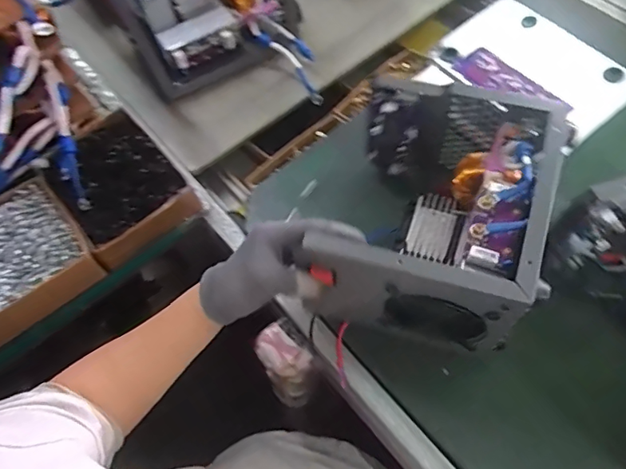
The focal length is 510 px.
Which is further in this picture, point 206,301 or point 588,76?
point 588,76

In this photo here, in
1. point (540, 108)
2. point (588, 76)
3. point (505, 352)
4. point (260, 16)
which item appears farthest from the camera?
point (260, 16)

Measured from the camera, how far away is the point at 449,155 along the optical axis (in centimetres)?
59.7

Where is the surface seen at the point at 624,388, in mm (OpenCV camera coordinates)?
(291, 143, 479)

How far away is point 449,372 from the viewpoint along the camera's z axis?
1.669 ft

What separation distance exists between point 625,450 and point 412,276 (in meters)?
0.26

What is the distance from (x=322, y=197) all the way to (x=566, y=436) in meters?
0.35

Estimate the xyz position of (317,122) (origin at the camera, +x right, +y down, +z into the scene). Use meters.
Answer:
(0.006, -0.157, 0.721)

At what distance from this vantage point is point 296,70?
0.71 m

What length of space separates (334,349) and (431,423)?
0.385 ft

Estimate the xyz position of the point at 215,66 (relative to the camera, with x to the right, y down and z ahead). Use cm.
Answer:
(-13.5, -23.3, 71.2)

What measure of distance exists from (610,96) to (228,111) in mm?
473

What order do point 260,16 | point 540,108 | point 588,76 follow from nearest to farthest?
1. point 540,108
2. point 588,76
3. point 260,16

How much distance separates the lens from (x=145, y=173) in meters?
0.61

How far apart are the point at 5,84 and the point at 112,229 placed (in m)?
0.18

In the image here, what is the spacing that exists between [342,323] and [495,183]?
0.20 meters

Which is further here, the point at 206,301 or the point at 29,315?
the point at 29,315

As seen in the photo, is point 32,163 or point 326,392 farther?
point 326,392

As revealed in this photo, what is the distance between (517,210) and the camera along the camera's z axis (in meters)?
0.45

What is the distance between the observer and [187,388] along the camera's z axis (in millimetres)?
675

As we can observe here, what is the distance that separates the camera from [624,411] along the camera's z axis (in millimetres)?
474

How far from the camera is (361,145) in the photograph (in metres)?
0.62

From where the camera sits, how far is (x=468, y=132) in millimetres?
546
